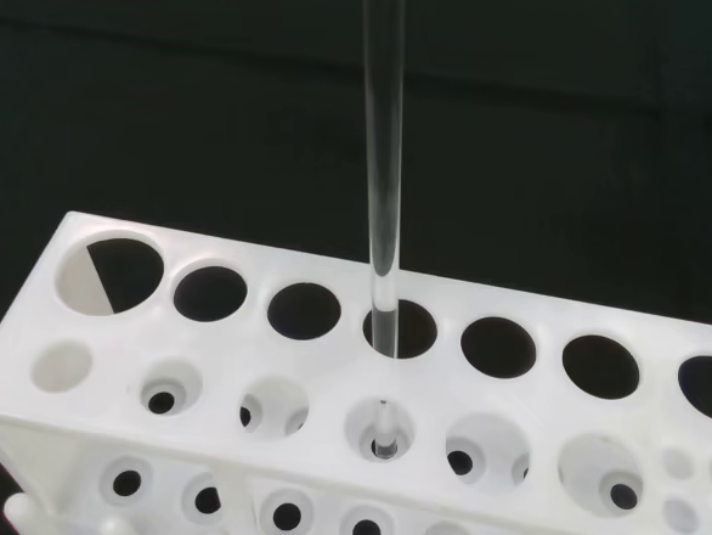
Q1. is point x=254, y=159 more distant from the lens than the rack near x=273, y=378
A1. yes

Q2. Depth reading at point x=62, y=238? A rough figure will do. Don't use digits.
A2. twenty-three centimetres

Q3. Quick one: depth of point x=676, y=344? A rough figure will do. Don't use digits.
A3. twenty-one centimetres

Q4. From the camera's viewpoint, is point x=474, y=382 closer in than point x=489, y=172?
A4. yes

